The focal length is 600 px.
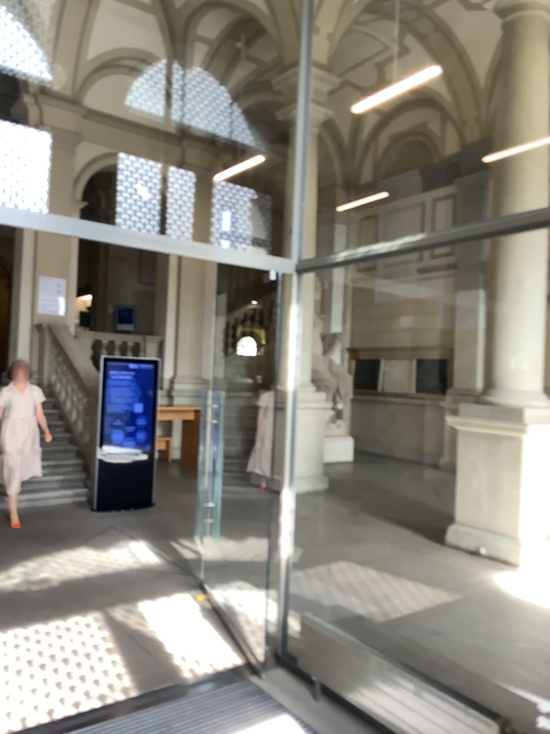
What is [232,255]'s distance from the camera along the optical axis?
341 cm

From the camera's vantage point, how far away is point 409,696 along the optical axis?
2.52 metres

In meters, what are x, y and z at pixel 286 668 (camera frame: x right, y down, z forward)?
(0.07, 1.75, 3.39)

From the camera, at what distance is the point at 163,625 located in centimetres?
383

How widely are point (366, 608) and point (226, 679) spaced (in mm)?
1409

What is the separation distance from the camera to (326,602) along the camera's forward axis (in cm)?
439

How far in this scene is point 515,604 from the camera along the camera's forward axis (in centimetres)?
441

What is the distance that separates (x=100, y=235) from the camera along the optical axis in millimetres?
2893

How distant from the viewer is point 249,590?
4.52m

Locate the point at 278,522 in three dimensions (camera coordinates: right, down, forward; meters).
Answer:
(0.02, 0.97, 3.57)

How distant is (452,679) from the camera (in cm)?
334

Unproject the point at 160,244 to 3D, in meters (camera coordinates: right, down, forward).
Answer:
(-0.60, -0.61, 3.18)

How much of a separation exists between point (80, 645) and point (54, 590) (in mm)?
908

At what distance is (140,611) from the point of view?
4031 mm
